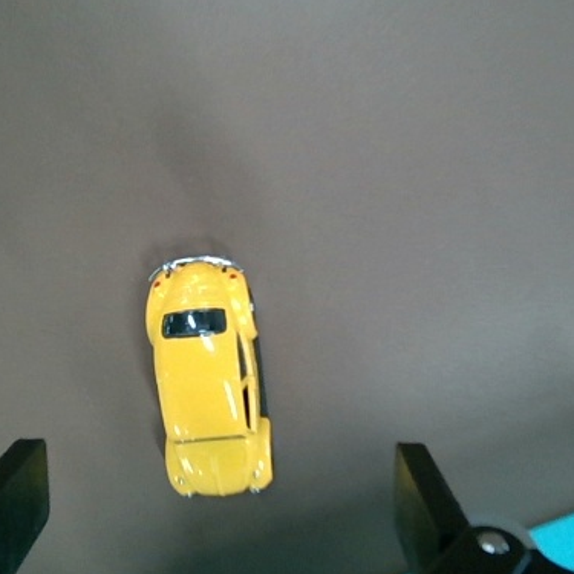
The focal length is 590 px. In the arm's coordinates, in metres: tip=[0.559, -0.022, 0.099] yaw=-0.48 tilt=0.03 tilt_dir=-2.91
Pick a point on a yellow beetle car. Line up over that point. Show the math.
Yellow beetle car: pixel (202, 331)
Spot straight below the gripper: (241, 362)
Error right in the image ≈ -0.015 m
Error up in the image ≈ 0.013 m
Image right, in the arm's axes = (cos(yaw), sin(yaw)) = (cos(-0.48), sin(-0.48)) = (0.887, -0.462)
Image up, in the arm's axes = (-sin(yaw), cos(yaw)) = (0.462, 0.887)
Move = error right × image right + error up × image up = -0.015 × (0.887, -0.462) + 0.013 × (0.462, 0.887) = (-0.007, 0.018) m
New position = tip + move = (0.559, -0.022) + (-0.007, 0.018) = (0.552, -0.004) m
Length of the move = √((-0.007)² + 0.018²) = 0.019 m
Lined up to begin with (within 0.02 m)? 0.019 < 0.02, so yes
